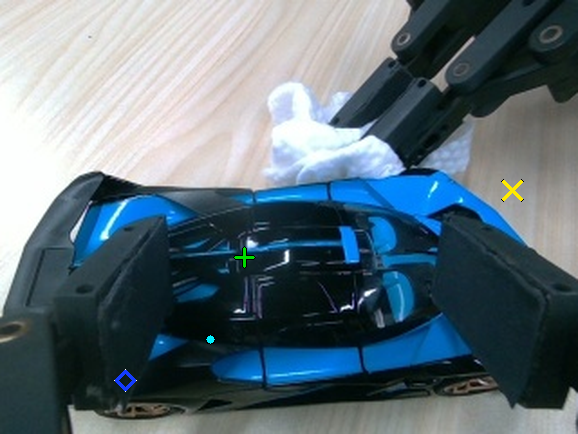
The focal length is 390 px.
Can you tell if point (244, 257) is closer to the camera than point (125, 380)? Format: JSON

{"estimate": false}

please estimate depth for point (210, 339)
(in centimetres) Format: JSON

{"estimate_cm": 8.6}

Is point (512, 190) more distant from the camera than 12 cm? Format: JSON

{"estimate": true}

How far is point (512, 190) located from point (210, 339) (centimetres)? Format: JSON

{"estimate_cm": 13.6}

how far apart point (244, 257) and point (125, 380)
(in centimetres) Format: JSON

{"estimate_cm": 3.8}

